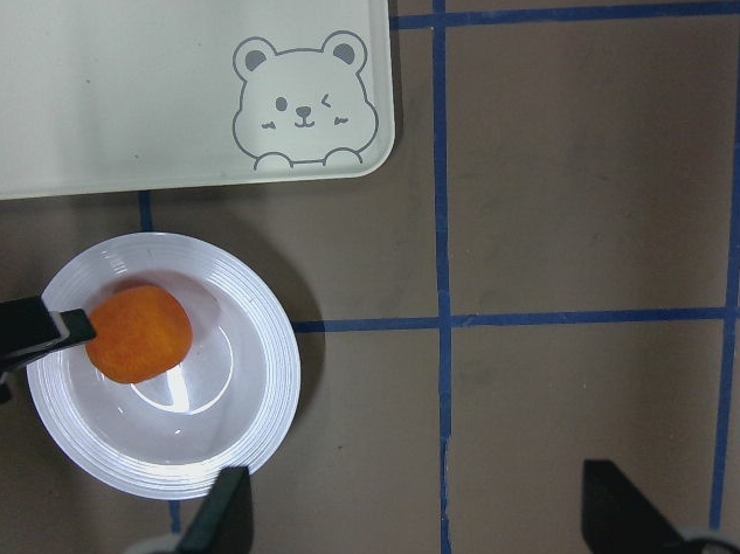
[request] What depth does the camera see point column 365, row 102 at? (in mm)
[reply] 425 millimeters
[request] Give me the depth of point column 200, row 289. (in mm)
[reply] 442 millimeters
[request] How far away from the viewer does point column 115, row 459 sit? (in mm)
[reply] 457 millimeters
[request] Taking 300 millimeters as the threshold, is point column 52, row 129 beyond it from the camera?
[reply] Yes
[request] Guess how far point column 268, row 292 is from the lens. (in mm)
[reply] 423 millimeters
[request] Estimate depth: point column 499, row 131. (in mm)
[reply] 427 millimeters
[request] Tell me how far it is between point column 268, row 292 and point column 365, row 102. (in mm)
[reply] 168 millimeters
